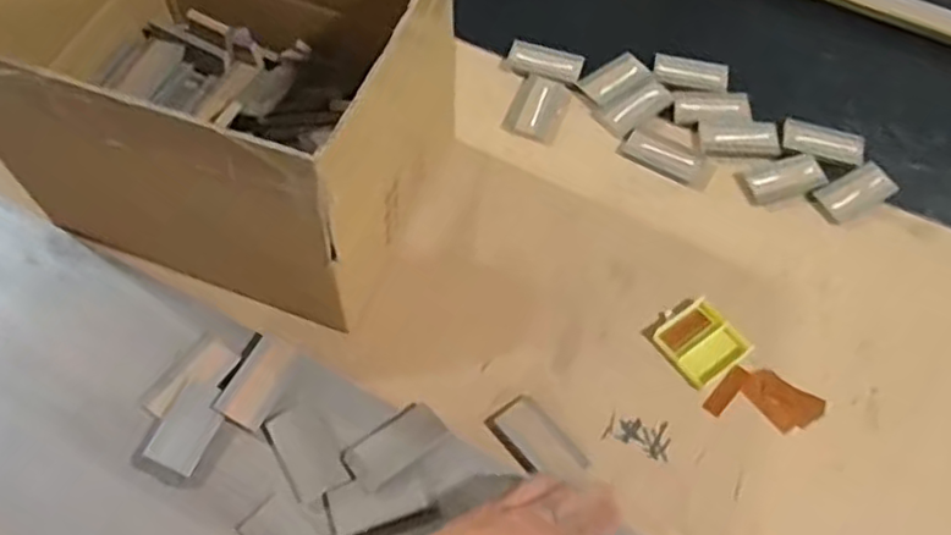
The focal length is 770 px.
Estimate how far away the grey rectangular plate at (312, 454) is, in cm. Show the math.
Opposite edges: (279, 413), (320, 497)
Real size ≈ 7.6 cm
Size in pixels = sqrt((320 - 279)^2 + (497 - 413)^2) = 93 px
Distance from the camera = focal length * real size / size in pixels = 770 * 7.6 / 93 = 62.9 cm
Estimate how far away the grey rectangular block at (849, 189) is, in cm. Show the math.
Opposite edges: (821, 212), (888, 176)
Real size ≈ 7.8 cm
Size in pixels = sqrt((888 - 821)^2 + (212 - 176)^2) = 76 px
Distance from the camera = focal length * real size / size in pixels = 770 * 7.8 / 76 = 79.0 cm
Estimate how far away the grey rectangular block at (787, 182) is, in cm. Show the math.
Opposite edges: (744, 191), (821, 168)
Real size ≈ 8.3 cm
Size in pixels = sqrt((821 - 744)^2 + (191 - 168)^2) = 80 px
Distance from the camera = focal length * real size / size in pixels = 770 * 8.3 / 80 = 79.9 cm
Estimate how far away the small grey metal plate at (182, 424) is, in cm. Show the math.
Opposite edges: (213, 385), (164, 467)
Real size ≈ 7.7 cm
Size in pixels = sqrt((213 - 164)^2 + (467 - 385)^2) = 96 px
Distance from the camera = focal length * real size / size in pixels = 770 * 7.7 / 96 = 61.8 cm
